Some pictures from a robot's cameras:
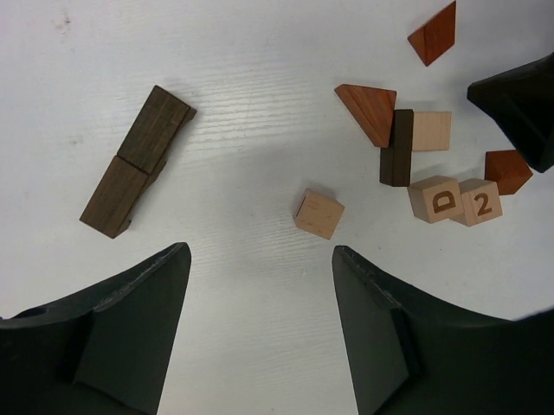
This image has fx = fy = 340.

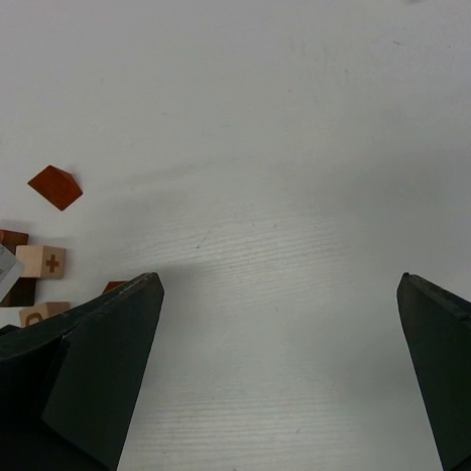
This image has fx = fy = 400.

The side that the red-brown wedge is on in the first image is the right.
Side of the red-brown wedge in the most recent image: left.
